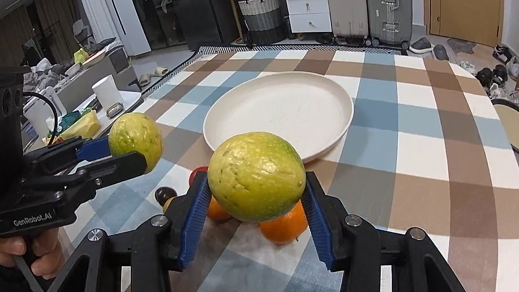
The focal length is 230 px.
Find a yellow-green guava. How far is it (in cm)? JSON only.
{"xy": [256, 175], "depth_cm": 10.0}
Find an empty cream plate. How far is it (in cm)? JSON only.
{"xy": [332, 96], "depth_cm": 32.3}
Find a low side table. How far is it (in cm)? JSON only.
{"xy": [129, 99], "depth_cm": 81.9}
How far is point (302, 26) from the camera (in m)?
2.258
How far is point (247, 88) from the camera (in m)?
0.383
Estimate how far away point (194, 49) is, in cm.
300.8
